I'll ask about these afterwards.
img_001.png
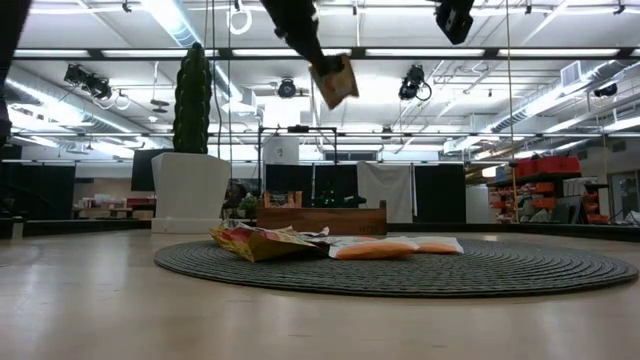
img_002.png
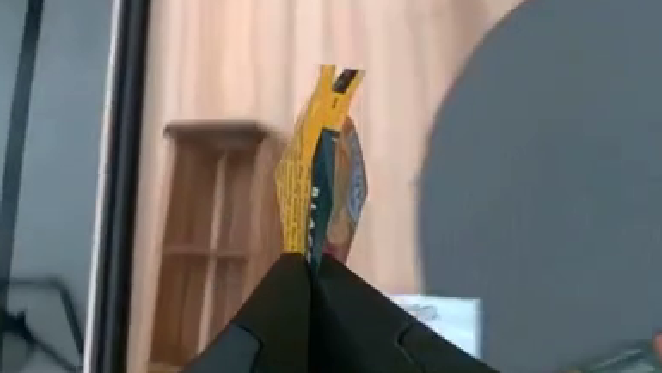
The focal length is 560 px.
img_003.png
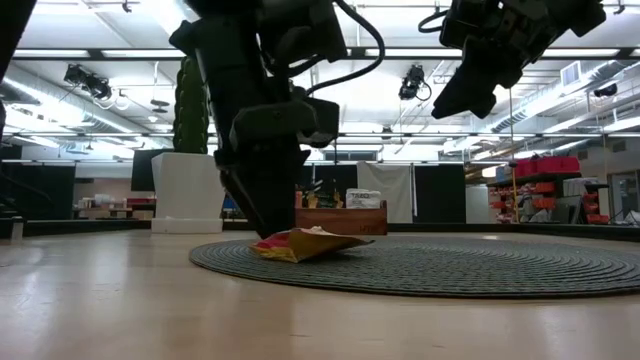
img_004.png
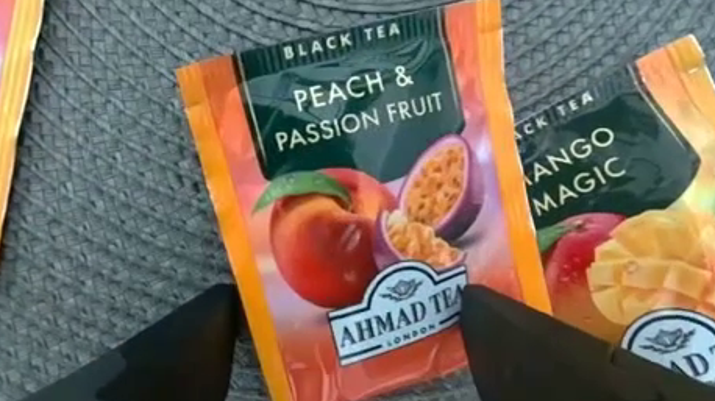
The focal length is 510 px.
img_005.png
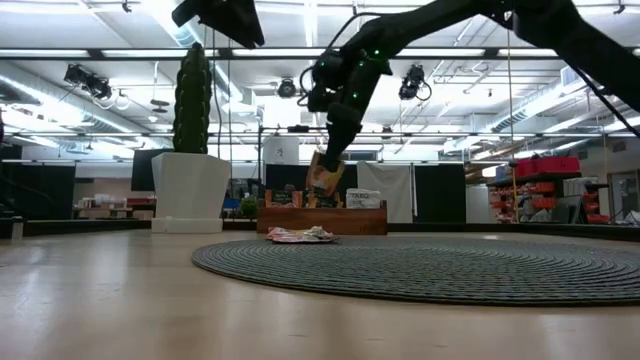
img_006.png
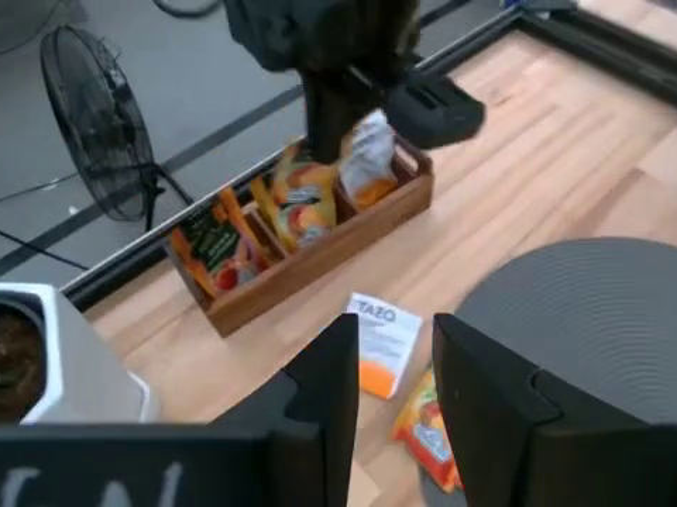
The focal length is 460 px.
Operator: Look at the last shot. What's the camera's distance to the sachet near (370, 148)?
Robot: about 43 centimetres
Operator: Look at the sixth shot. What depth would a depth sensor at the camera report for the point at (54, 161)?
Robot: about 171 centimetres
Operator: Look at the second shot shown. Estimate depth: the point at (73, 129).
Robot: about 151 centimetres
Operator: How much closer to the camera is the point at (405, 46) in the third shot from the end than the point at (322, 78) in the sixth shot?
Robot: 17 centimetres
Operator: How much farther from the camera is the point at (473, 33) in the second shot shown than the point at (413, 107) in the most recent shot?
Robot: 15 centimetres
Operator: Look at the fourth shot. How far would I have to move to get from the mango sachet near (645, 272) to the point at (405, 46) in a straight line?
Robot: about 7 centimetres
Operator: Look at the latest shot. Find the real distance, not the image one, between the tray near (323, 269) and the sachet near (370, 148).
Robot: about 12 centimetres
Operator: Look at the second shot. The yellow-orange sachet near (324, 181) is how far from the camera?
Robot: about 11 centimetres
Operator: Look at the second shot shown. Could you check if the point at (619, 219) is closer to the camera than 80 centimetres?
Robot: yes
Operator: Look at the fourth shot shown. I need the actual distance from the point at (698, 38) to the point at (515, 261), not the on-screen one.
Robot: about 6 centimetres
